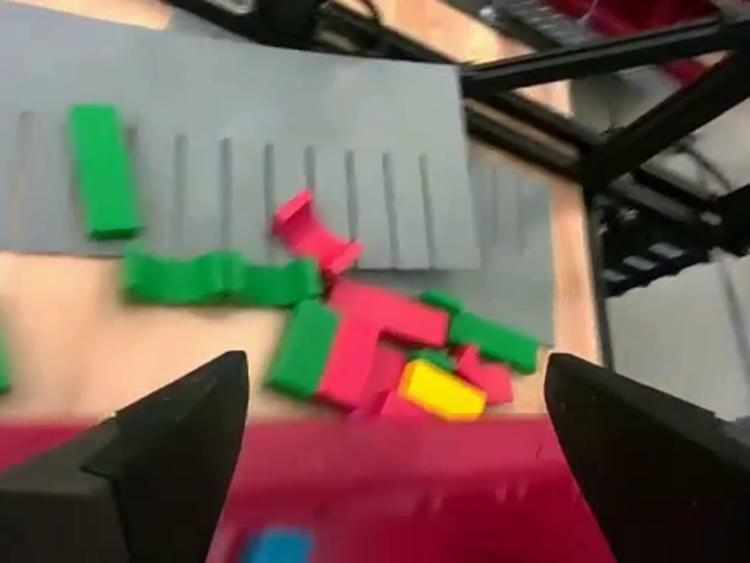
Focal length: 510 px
Is the yellow block beyond where the jaws end up after a 6 in advance along their pointing direction? Return a boolean. True
What lateral offset do the fingertips have to make up to be aligned with the yellow block in inches? Right by 1.8 in.
The yellow block: does the gripper go up or down in its camera picture to point straight at it? Down.
